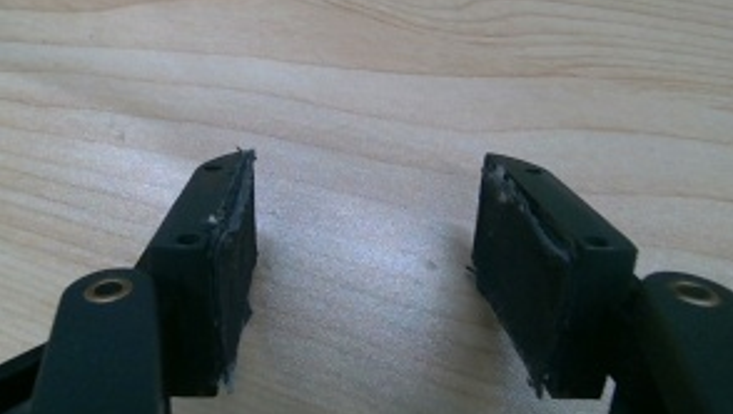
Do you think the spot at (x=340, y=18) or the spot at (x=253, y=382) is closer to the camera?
The spot at (x=253, y=382)
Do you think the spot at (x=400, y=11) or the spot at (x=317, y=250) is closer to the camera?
The spot at (x=317, y=250)
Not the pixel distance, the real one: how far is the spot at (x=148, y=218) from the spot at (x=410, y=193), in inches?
2.2 inches
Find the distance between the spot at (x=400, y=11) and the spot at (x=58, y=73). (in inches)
3.5 inches
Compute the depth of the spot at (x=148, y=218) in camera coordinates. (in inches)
4.4 inches
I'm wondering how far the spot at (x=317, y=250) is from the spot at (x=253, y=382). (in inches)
1.1 inches
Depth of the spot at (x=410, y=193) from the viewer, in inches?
4.7 inches
